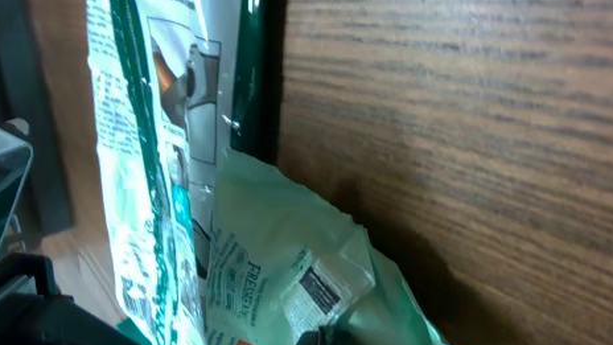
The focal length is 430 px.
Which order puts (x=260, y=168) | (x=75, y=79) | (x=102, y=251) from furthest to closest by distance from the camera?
(x=102, y=251), (x=75, y=79), (x=260, y=168)

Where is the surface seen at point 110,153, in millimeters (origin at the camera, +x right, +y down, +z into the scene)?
(-96, -9, 215)

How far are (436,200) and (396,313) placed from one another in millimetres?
26

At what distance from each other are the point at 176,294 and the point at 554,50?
173mm

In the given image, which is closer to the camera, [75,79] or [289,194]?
[289,194]

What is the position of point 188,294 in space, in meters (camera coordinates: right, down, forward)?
(-0.049, 0.050, 0.178)

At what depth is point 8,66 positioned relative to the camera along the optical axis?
0.39m

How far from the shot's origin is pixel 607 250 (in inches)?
2.70

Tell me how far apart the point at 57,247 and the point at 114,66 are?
50.5 centimetres

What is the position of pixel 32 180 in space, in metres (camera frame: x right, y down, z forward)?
(-0.259, 0.008, 0.416)

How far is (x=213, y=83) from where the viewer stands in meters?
0.13

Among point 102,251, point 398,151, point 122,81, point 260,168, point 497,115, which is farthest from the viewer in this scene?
point 102,251

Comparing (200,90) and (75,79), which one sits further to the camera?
(75,79)

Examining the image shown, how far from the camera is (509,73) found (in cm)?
7.5

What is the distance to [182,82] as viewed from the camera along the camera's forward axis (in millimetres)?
145

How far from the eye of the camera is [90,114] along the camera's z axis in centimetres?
29.8

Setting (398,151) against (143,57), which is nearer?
(398,151)

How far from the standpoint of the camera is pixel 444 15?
0.272 feet

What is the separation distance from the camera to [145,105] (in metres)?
0.17

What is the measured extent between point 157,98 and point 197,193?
0.04 m

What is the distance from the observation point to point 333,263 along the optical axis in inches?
3.73

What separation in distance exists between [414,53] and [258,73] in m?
0.05

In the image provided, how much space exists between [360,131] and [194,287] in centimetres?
10.2
